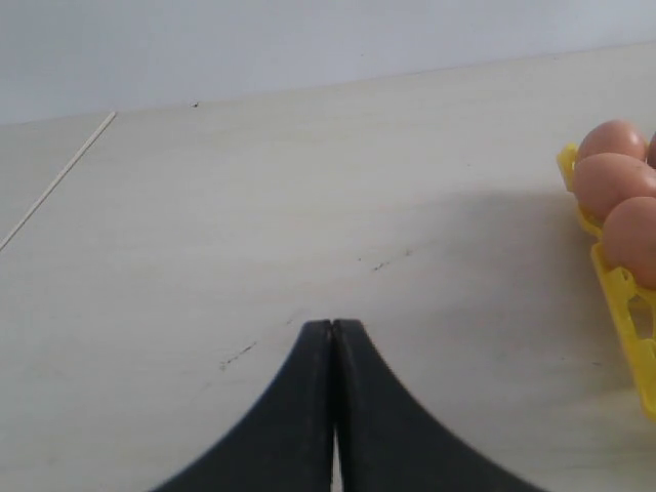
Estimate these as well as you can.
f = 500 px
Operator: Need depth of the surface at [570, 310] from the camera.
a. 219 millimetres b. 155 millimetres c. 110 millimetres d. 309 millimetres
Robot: d. 309 millimetres
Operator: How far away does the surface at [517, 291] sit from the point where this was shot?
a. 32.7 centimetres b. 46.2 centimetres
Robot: a. 32.7 centimetres
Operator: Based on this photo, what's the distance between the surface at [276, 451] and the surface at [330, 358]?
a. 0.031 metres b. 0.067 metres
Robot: a. 0.031 metres
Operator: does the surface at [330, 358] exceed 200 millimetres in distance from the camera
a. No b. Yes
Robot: a. No
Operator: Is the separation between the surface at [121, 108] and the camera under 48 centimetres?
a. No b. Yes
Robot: a. No
